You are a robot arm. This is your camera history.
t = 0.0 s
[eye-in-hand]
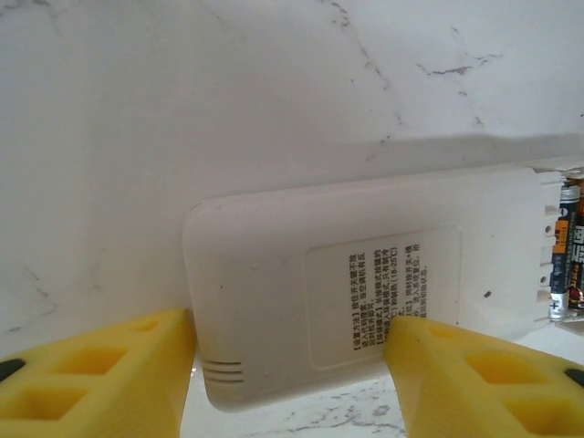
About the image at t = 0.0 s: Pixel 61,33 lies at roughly 7.5 cm from the camera.
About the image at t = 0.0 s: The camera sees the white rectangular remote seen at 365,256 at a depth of 8.4 cm.
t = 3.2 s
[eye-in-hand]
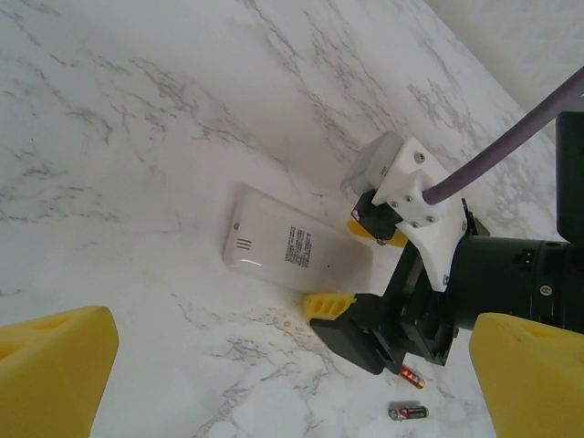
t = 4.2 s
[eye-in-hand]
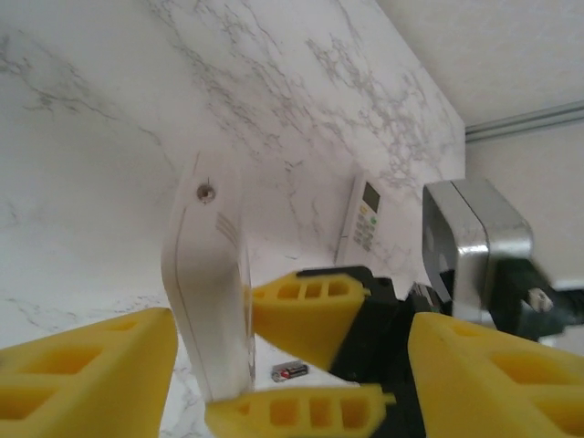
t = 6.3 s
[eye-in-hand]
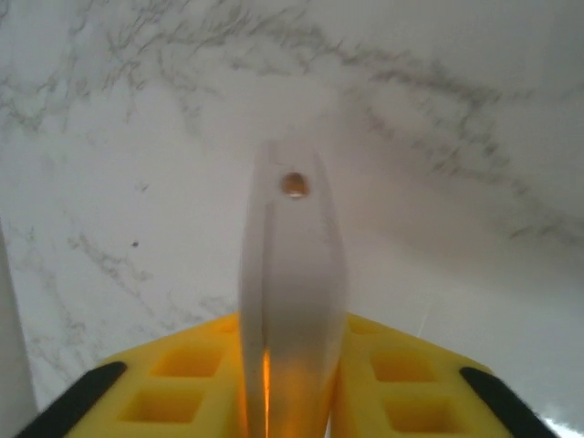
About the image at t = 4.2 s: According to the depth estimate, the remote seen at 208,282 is 8.9 cm from the camera.
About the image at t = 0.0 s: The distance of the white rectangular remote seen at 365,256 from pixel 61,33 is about 8.3 cm.
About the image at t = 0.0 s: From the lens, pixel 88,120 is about 8.0 cm away.
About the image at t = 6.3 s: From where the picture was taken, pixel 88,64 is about 19.4 cm away.
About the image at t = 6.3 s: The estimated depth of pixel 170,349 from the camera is 7.0 cm.
